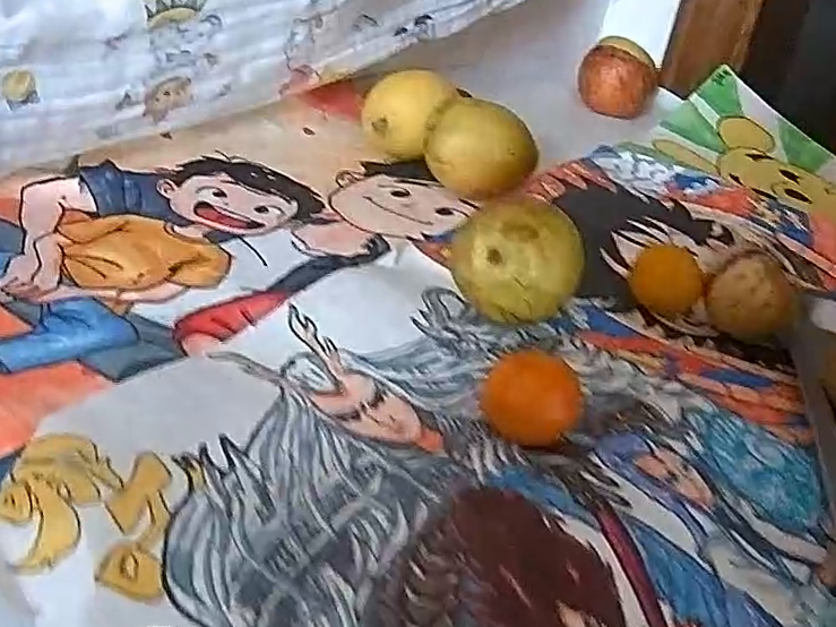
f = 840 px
Q1. In a mirrored copy of the camera image, which side of the cartoon poster would the reddish fruit at (620, 76) appear on: left or right?
A1. left

Q2. With y pointing up, when moving the mouse from the green-yellow pear to the reddish fruit at (620, 76), is the vertical offset negative or positive?
A2. positive

Q3. Imagine a barrier running down the right edge of the frame. Which would be nearer to it sideways, the cartoon poster or the reddish fruit at (620, 76)?
A3. the reddish fruit

Q4. If I poke the brown fruit at (752, 294) on its right side, will it slide toward the centre of the photo?
A4. yes

Q5. For someone standing opposite the camera and facing it, is the brown fruit at (752, 294) to their left or right of the green-yellow pear?
A5. left

